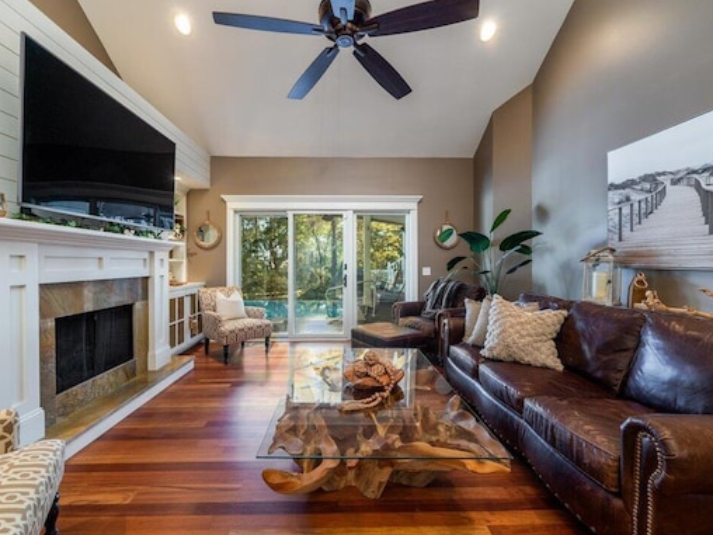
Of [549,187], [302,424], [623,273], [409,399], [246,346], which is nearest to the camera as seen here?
[302,424]

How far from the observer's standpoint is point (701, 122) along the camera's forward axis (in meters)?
2.24

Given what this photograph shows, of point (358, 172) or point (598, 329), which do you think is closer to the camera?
point (598, 329)

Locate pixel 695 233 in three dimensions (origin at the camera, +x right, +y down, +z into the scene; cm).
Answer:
(219, -22, 230)

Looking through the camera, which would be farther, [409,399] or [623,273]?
[623,273]

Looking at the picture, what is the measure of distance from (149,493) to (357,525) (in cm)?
112

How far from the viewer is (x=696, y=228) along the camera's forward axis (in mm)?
2289

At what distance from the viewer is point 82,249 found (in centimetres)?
244

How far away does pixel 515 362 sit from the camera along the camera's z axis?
2.58m

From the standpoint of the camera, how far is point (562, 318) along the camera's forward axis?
2621mm

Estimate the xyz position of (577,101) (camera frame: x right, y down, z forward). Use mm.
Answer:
(2175, -1646, 3422)

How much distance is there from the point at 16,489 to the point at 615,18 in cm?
475

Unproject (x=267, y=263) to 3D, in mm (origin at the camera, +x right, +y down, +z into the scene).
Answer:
(-1406, -74, 5264)

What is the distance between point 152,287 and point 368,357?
245 cm

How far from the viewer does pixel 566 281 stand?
12.1ft

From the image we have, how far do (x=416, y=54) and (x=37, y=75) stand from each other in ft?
11.2

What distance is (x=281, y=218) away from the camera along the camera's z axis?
5.24m

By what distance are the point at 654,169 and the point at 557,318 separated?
1297 mm

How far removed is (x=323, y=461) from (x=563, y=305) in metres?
2.19

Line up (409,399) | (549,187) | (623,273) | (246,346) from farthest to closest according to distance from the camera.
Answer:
(246,346)
(549,187)
(623,273)
(409,399)

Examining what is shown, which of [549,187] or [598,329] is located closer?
[598,329]

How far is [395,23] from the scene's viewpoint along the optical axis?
2373 millimetres

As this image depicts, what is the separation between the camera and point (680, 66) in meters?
2.38
